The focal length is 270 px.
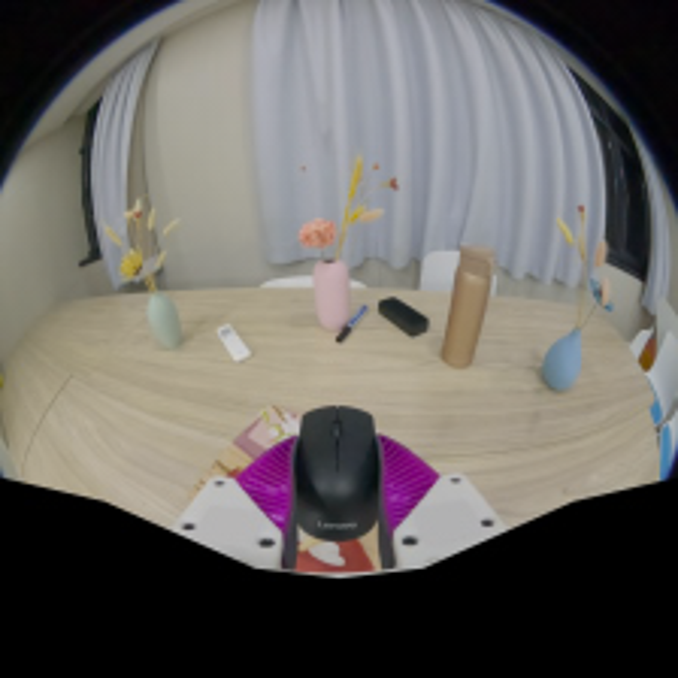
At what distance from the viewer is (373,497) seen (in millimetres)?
111

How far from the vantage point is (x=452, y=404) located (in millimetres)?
384

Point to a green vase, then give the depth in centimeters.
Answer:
[164, 316], 46.6 centimeters

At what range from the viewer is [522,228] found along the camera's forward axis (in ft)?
2.727

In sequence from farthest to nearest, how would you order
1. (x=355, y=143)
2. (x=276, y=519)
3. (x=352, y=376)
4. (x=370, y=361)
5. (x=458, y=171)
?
(x=458, y=171) > (x=355, y=143) > (x=370, y=361) > (x=352, y=376) > (x=276, y=519)

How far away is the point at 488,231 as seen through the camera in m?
0.926

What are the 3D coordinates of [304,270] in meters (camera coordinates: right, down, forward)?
(-0.162, -0.310, 1.188)

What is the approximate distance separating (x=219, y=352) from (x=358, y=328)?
299 millimetres

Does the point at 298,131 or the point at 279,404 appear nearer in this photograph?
the point at 279,404

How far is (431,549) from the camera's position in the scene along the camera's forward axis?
0.183 feet

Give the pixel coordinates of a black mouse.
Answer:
(337, 464)

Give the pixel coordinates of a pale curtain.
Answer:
(364, 122)

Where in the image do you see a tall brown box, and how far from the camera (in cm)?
(467,307), 38.5 cm

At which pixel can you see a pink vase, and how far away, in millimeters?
[331, 292], 501 millimeters

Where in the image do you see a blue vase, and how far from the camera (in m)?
(564, 358), 0.332 m

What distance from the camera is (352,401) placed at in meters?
0.403

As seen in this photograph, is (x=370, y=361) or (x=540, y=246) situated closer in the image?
(x=370, y=361)

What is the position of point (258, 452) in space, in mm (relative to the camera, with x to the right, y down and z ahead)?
(-109, 155, 324)

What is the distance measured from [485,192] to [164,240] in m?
1.576

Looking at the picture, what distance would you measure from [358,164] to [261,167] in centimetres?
70.1

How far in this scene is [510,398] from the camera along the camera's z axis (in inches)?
14.93

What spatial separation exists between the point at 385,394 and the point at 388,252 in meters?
0.753

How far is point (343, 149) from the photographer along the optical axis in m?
0.739
